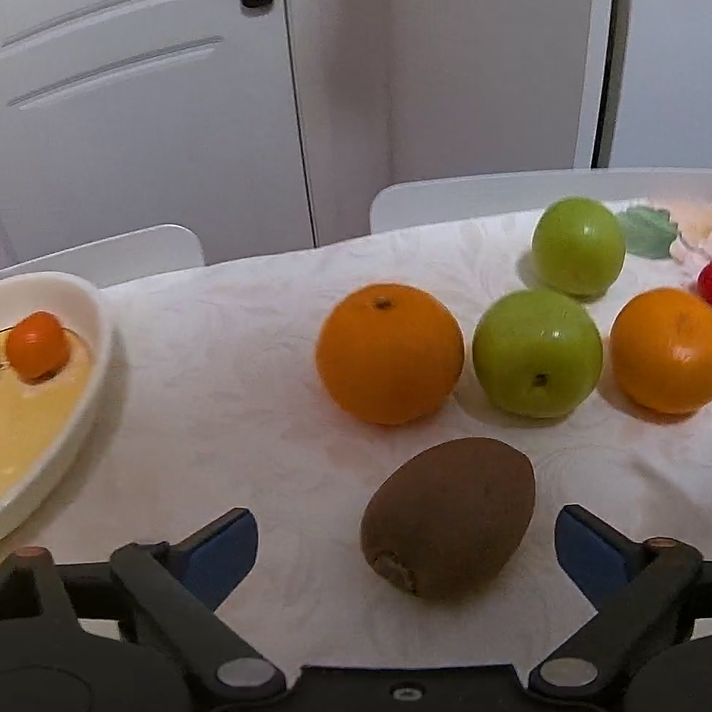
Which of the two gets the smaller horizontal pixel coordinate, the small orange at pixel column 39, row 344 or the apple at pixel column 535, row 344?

the small orange

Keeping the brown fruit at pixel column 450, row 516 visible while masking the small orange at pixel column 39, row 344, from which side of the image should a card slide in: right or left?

left

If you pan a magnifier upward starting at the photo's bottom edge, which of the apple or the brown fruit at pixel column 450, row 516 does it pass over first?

the brown fruit

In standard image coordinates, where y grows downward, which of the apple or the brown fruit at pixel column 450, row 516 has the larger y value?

the brown fruit

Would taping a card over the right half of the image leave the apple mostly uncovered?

no

